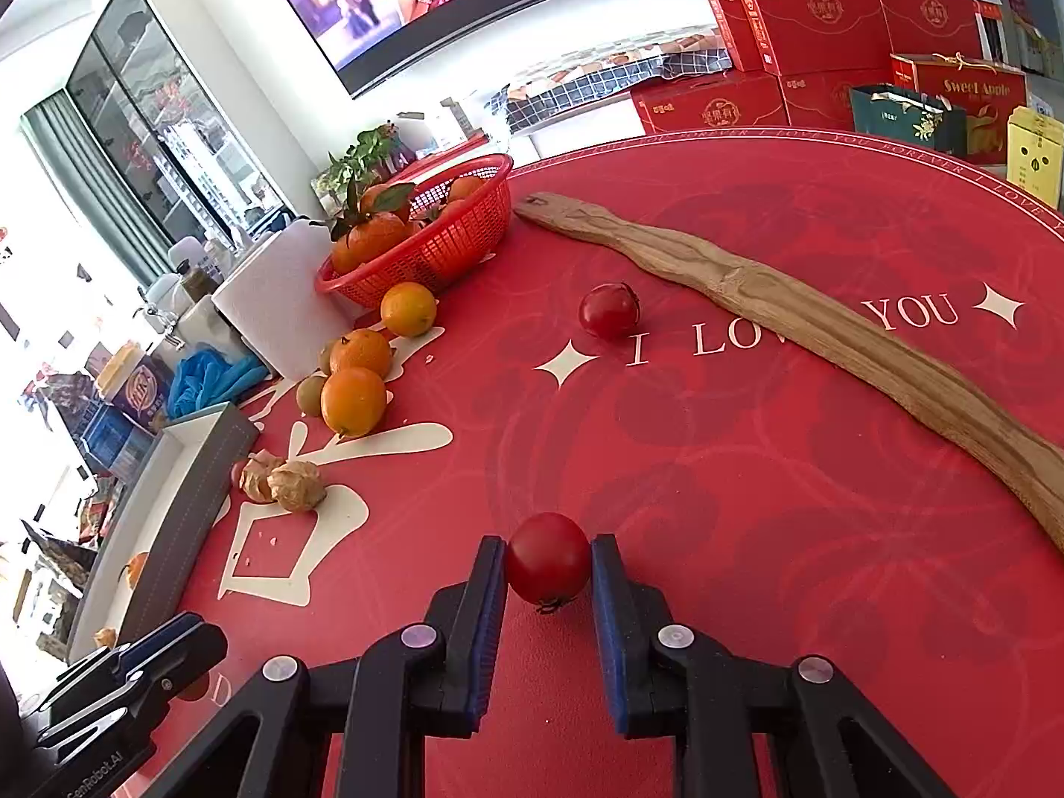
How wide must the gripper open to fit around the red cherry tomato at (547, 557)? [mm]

23 millimetres

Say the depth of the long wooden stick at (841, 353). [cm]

13.0 centimetres

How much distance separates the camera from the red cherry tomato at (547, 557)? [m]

0.108 metres

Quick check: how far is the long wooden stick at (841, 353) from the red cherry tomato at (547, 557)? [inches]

4.5 inches

